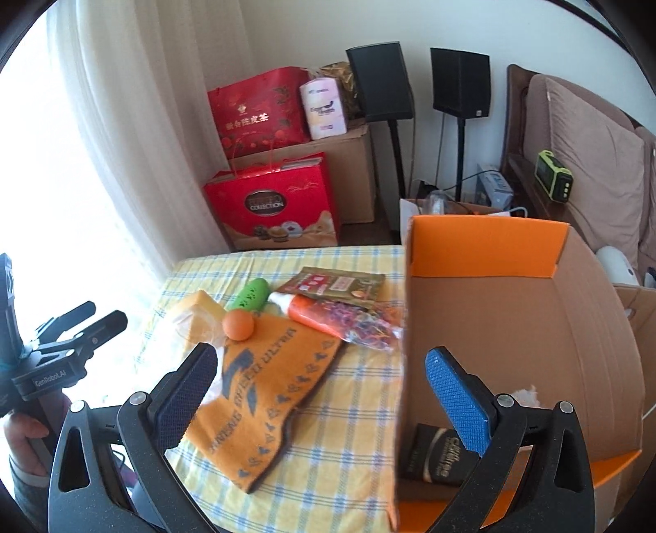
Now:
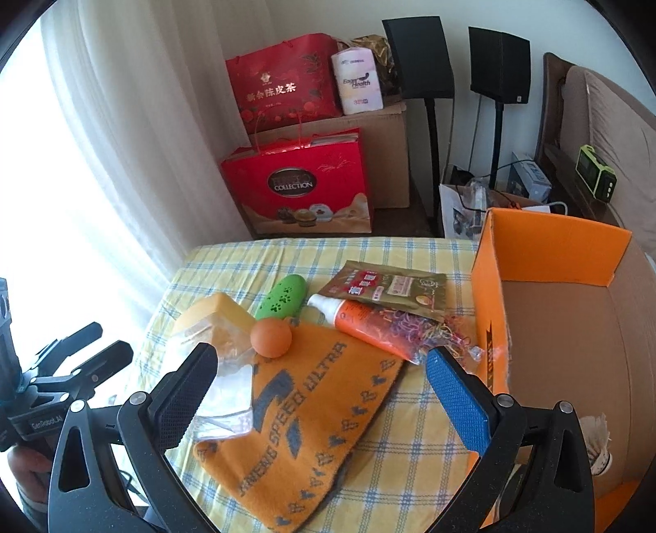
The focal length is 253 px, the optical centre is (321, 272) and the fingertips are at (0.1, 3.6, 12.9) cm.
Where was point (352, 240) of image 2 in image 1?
[309, 250]
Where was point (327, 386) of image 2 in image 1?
[279, 359]
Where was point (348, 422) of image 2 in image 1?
[293, 386]
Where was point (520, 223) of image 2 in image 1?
[442, 226]
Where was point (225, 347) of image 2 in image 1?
[205, 334]
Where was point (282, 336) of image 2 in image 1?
[246, 323]
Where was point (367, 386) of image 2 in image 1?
[311, 361]
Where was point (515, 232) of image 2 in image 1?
[437, 234]
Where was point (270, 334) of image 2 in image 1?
[237, 322]
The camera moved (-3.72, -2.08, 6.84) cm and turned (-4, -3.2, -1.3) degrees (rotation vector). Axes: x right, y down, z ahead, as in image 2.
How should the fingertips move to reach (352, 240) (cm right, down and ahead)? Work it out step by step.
Match in image 1: (309, 250)
Lens distortion: small
Corrected for the turn = (309, 250) rotated by (4, 3.2, 1.3) degrees = (324, 232)
Parallax in x = 324 - 352 = -28 px
Pixels from centre = 324 - 321 = 3 px
Depth = (focal length * move right - pixels from centre * move ahead) / parallax = (253 * (-3.72) - 3 * 6.84) / (-28) = (-941.16 - 20.52) / (-28) = -961.68 / (-28) = 34.3 cm
Right of the camera = (x - centre x) * depth / focal length = (352 - 321) * 34.3 / 253 = 4.2 cm
Down from the camera = (y - centre y) * depth / focal length = (240 - 272) * 34.3 / 253 = -4.3 cm
Offset = (right, down, depth) - fingertips = (4.2, -4.3, 34.3) - (0.1, 3.6, 12.9) = (4.1, -7.9, 21.4) cm
If I closed now, would that point be between the fingertips? no
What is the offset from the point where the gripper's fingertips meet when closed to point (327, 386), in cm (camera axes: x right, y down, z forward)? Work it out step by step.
Match in image 1: (279, 359)
Lens distortion: small
Corrected for the turn = (279, 359) rotated by (4, 3.2, 1.3) degrees = (292, 338)
Parallax in y = 338 - 386 = -48 px
Pixels from centre = 338 - 272 = 66 px
Depth = (focal length * move down - pixels from centre * move ahead) / parallax = (253 * (-2.08) - 66 * 6.84) / (-48) = (-526.24 - 451.44) / (-48) = -977.68 / (-48) = 20.4 cm
Right of the camera ≈ 0.5 cm
Down from the camera ≈ 9.9 cm
Offset = (right, down, depth) - fingertips = (0.5, 9.9, 20.4) - (0.1, 3.6, 12.9) = (0.4, 6.3, 7.5) cm
If I closed now, would that point be between the fingertips? no
